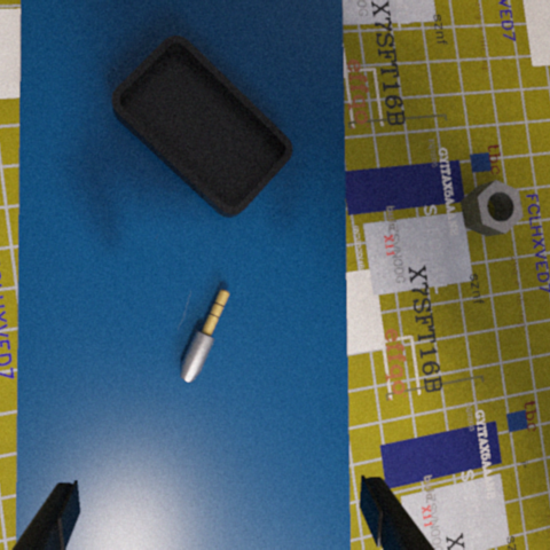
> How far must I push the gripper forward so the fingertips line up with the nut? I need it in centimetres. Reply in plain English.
Approx. 19.3 cm.
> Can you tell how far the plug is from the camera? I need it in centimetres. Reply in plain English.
The depth is 26.9 cm.
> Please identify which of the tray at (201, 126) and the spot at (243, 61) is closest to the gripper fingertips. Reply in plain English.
Pretty sure it's the tray.
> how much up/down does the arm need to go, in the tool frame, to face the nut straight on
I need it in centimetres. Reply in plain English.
Go 7.8 cm up.
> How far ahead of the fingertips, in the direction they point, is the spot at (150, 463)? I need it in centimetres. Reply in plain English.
The spot at (150, 463) is 12.0 cm ahead.
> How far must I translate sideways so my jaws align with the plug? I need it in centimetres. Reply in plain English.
From here, 0.9 cm left.
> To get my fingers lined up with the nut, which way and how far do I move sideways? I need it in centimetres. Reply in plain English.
20.1 cm right or so.
